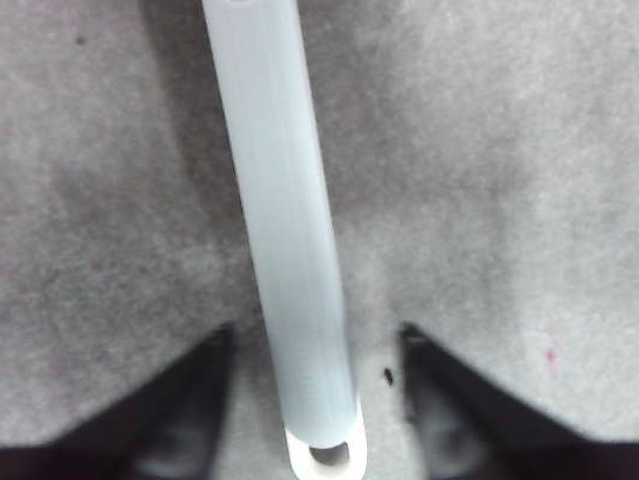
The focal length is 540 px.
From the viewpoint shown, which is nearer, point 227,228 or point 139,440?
point 139,440

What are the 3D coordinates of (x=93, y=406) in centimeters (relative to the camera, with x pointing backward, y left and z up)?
(-13.4, 5.6, -4.1)

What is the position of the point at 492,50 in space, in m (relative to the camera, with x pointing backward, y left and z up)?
(-0.131, -0.042, 0.046)

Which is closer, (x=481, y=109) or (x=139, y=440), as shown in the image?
(x=139, y=440)

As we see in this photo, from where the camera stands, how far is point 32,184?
0.127m

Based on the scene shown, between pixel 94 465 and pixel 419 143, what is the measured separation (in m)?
0.098

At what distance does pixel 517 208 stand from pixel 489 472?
0.239 feet

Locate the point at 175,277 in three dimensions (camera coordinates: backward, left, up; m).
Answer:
(-0.132, 0.035, -0.009)

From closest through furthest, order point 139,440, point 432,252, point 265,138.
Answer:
point 139,440 → point 265,138 → point 432,252

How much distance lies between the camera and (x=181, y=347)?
0.438 ft

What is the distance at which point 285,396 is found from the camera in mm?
129

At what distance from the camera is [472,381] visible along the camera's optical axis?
0.327ft

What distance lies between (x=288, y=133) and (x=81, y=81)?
5.2cm

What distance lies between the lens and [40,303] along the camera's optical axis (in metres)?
0.130

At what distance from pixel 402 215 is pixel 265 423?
0.206 ft

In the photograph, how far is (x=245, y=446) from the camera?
0.137 meters

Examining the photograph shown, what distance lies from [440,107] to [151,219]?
2.96 inches

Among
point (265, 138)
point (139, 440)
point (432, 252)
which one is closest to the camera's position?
point (139, 440)

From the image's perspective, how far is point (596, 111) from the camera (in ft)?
0.442

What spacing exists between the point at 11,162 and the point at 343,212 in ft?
0.260

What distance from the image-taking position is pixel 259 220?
11.9cm

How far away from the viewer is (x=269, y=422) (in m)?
0.137
